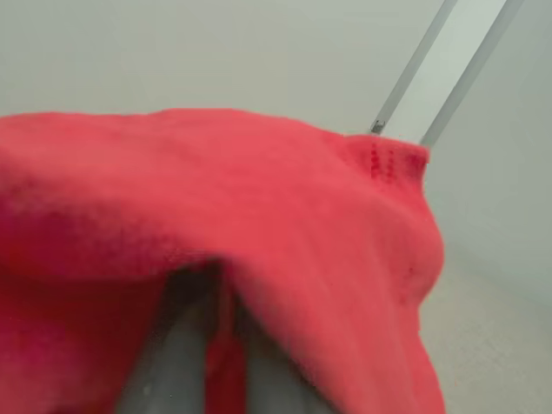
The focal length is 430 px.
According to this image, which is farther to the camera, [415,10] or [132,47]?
[415,10]

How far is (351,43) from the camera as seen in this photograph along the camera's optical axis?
2.842ft

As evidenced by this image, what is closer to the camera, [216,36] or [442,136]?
[216,36]

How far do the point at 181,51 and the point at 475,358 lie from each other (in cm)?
56.0

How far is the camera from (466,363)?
1.635ft

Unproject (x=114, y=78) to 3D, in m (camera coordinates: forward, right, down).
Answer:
(0.567, -0.226, -0.179)

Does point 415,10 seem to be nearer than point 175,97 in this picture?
No

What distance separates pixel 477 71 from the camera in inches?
34.64

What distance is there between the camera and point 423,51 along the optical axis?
1.033m

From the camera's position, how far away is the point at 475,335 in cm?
58.5

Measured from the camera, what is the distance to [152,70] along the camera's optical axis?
60.2 centimetres

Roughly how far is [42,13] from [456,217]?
33.23 inches

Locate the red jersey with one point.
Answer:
(5, 250)

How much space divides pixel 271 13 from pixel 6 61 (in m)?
0.413

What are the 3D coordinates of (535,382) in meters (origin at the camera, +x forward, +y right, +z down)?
(0.534, 0.306, 0.207)

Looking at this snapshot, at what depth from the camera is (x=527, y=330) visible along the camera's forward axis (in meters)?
0.678

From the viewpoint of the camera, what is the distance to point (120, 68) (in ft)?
1.852

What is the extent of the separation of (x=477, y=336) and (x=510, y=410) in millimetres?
142
